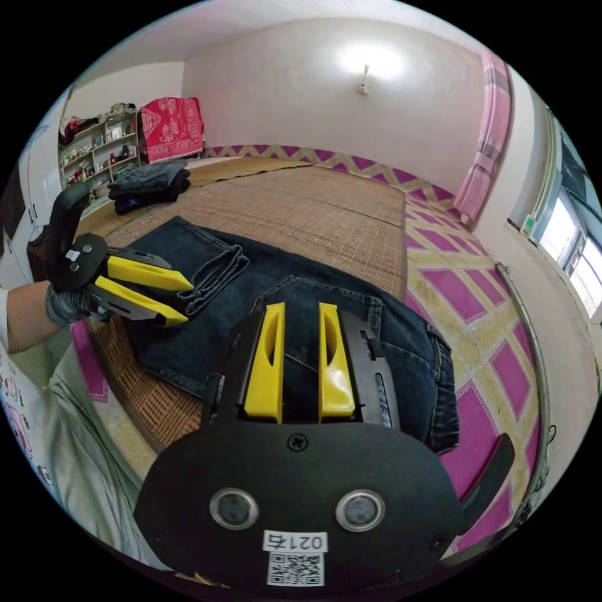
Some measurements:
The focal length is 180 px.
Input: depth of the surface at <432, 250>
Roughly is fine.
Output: 0.52 m
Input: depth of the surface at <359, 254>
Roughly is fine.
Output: 0.42 m
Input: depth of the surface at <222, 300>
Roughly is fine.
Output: 0.27 m
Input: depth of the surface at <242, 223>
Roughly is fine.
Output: 0.48 m
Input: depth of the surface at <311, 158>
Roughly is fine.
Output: 1.58 m
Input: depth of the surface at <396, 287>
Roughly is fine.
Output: 0.35 m
